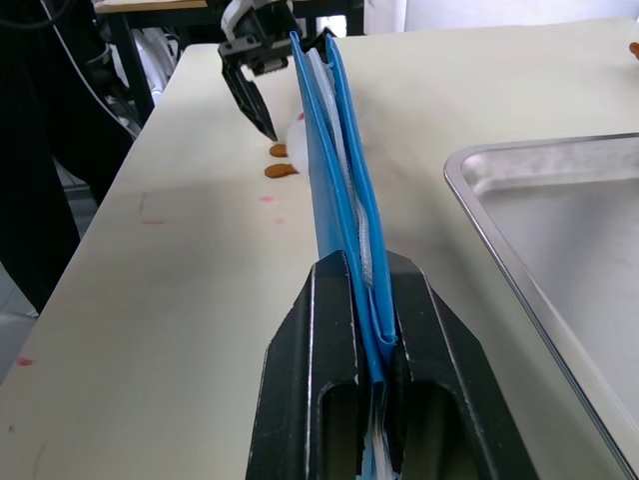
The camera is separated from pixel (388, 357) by 2.5 inches.
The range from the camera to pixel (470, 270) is 8.7 inches.
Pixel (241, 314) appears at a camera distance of 8.0 inches.
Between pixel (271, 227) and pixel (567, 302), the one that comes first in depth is pixel (567, 302).
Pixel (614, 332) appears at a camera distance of 7.5 inches.
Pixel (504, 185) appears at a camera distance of 11.1 inches.
